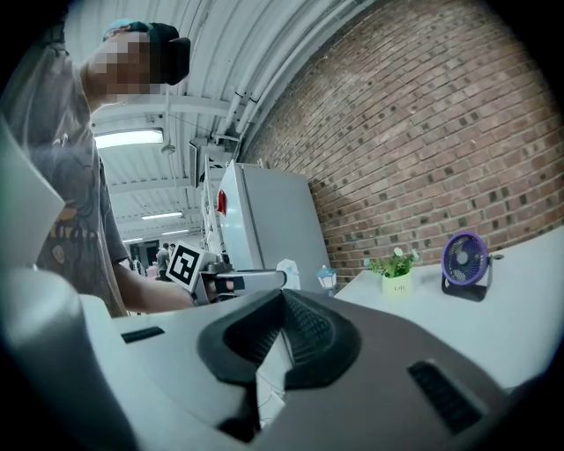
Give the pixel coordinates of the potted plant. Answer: <394, 272>
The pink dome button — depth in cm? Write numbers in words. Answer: not in view
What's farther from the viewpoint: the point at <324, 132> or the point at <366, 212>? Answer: the point at <324, 132>
